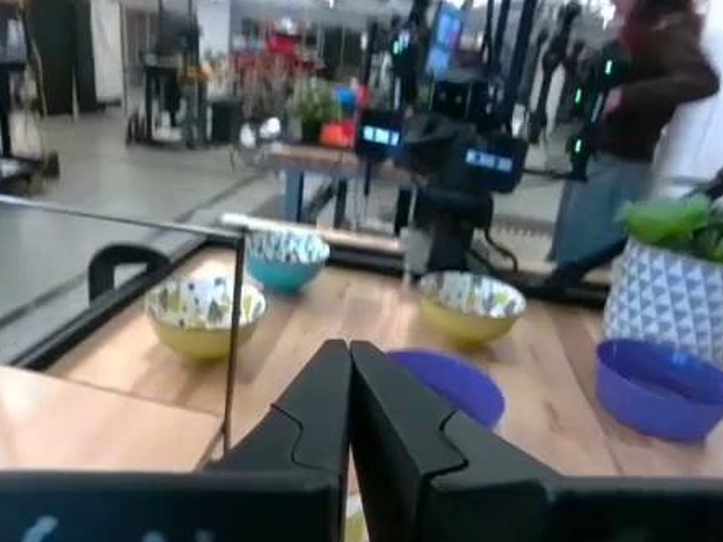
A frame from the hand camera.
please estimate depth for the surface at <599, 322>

0.73 m

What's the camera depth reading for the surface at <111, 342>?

0.52 m

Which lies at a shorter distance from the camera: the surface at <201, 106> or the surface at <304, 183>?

the surface at <304, 183>

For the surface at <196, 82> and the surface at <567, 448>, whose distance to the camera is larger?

the surface at <196, 82>

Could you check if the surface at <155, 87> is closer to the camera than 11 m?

yep

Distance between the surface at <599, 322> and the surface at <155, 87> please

4.92 m

